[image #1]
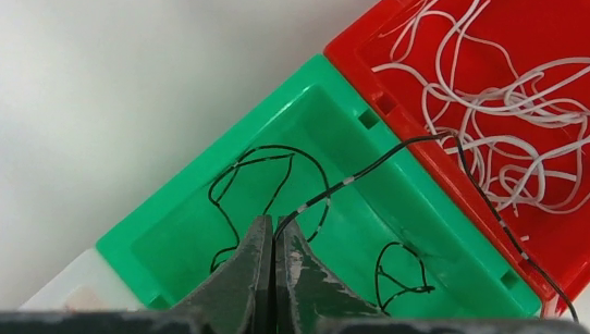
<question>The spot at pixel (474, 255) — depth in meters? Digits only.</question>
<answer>0.196</answer>
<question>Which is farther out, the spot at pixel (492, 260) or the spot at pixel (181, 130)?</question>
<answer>spot at pixel (181, 130)</answer>
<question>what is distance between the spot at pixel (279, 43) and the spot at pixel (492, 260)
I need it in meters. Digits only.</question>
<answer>0.163</answer>
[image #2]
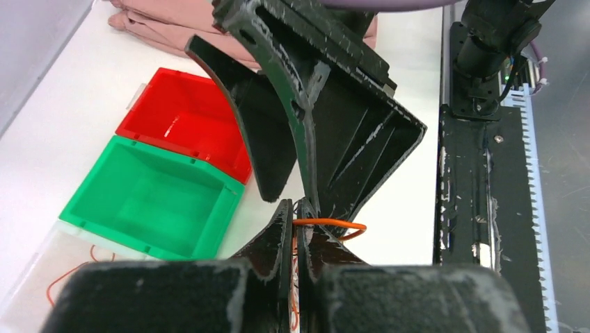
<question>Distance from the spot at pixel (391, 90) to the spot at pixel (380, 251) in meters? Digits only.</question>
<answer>0.273</answer>
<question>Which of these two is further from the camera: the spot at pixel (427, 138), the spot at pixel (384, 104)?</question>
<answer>spot at pixel (427, 138)</answer>
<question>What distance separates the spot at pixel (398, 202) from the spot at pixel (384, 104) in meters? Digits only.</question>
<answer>0.301</answer>
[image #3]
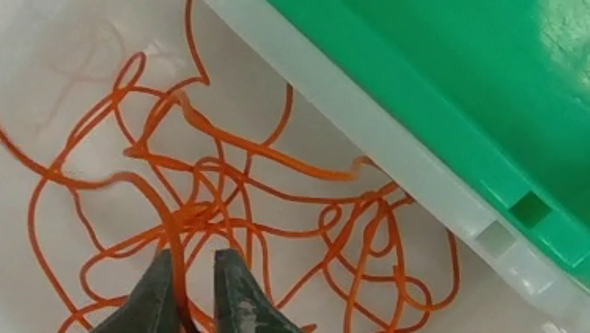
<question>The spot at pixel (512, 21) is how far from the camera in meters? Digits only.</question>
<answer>0.227</answer>
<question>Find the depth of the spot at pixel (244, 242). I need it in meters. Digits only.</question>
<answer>0.244</answer>
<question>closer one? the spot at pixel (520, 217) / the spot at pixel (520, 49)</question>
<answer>spot at pixel (520, 217)</answer>
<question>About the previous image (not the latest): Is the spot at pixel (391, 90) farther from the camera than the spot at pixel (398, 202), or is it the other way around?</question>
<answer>spot at pixel (398, 202)</answer>
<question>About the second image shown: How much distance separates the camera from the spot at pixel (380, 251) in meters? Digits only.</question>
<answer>0.382</answer>
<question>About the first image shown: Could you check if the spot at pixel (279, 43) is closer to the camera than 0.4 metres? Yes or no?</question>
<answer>yes</answer>
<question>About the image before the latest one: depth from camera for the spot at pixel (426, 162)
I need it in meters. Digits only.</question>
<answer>0.428</answer>
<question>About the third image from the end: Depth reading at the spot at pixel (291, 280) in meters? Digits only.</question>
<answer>0.093</answer>
